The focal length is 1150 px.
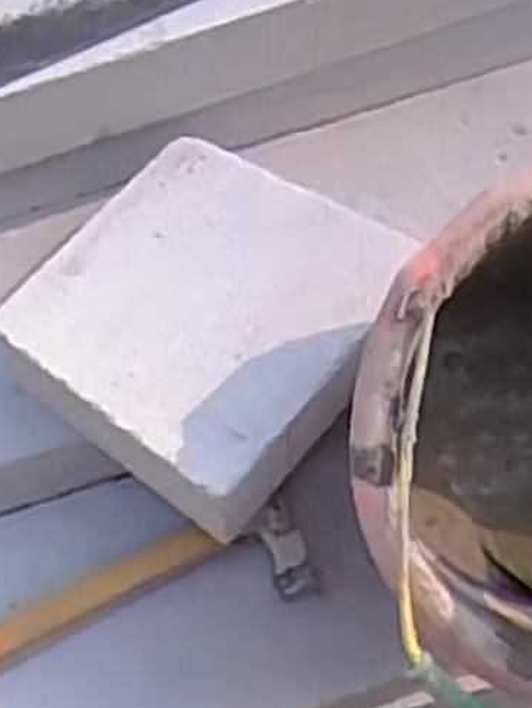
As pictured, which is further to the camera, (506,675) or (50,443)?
(50,443)

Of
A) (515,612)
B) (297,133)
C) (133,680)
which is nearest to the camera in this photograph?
(515,612)

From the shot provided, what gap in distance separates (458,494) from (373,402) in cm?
20.1

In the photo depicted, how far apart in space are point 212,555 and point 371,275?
22.3 centimetres

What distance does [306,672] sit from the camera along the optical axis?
0.774 meters

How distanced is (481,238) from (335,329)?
137mm

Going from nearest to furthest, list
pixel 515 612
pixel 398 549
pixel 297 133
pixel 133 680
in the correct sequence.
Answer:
pixel 398 549 → pixel 515 612 → pixel 133 680 → pixel 297 133

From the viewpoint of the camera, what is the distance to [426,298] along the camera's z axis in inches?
23.60

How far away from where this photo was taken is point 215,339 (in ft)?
2.367

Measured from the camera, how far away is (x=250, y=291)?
736 millimetres

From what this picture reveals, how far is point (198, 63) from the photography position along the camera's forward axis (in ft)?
2.547

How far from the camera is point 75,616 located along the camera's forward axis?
2.566ft

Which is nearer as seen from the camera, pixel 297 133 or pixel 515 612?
pixel 515 612

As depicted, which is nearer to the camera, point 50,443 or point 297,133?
point 50,443

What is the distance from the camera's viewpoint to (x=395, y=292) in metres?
0.609

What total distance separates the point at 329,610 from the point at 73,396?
0.758ft

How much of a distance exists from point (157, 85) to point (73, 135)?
6.8cm

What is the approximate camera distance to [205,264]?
29.51 inches

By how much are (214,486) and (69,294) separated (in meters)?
0.167

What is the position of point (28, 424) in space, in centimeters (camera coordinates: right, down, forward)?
(-16.4, 4.8, 78.6)

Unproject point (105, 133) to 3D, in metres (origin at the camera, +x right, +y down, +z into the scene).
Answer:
(-0.113, -0.156, 0.802)

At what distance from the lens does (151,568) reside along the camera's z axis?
31.16 inches

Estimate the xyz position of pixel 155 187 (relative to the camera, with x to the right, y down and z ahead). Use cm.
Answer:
(-7.6, -11.5, 78.3)
